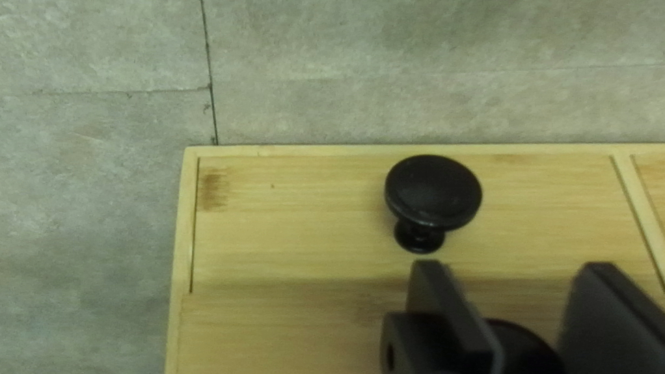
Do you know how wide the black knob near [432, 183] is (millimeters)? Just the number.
30

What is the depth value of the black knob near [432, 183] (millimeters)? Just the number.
233

